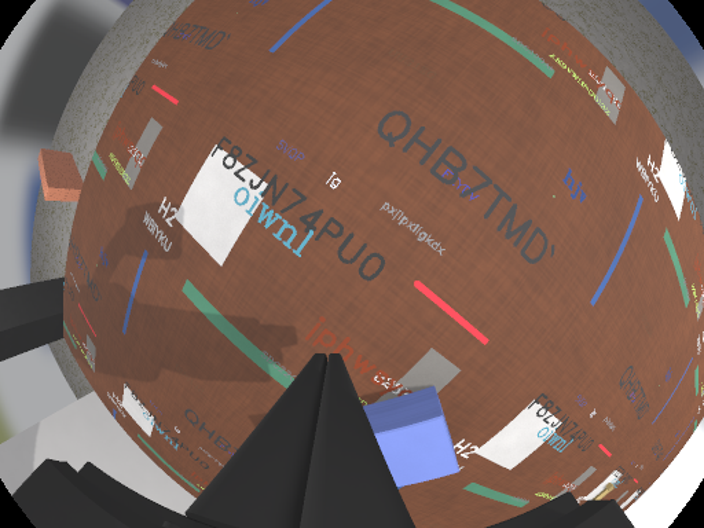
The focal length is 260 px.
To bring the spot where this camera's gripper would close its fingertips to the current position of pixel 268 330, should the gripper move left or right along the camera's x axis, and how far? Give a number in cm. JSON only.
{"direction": "left", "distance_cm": 3.4}

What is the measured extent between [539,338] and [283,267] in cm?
13.8

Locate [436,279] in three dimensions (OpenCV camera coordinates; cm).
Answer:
(3.8, 0.7, 11.1)

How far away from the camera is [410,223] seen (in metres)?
0.110

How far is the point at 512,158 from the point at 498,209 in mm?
27

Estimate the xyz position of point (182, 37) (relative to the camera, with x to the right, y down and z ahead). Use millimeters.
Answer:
(-136, -181, 114)

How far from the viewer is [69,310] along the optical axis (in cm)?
16.9

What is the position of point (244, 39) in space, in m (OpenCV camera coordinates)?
(-0.069, -0.144, 0.109)

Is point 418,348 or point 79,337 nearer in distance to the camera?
point 418,348

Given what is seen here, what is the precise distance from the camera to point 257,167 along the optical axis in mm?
117

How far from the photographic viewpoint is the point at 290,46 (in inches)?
4.19

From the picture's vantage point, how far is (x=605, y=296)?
0.097m

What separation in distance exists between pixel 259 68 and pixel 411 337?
0.168 metres

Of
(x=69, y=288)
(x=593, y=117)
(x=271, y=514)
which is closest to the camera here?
(x=271, y=514)

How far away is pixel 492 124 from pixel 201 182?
0.513 feet

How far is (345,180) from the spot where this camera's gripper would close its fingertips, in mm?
78

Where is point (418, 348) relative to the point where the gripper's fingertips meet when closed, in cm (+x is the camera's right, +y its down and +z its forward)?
(4.1, 0.3, 2.2)

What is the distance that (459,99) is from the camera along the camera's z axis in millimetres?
99

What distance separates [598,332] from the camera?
0.100 metres

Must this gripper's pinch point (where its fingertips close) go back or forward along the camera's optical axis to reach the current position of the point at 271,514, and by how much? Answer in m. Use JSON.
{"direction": "back", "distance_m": 0.067}

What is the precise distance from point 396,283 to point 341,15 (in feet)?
0.516

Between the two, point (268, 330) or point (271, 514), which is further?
point (268, 330)

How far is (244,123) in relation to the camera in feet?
0.378

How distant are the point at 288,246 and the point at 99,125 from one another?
9.097 feet

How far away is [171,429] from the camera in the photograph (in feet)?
0.507

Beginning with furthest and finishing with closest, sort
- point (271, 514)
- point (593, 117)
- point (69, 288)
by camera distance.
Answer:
point (69, 288), point (593, 117), point (271, 514)
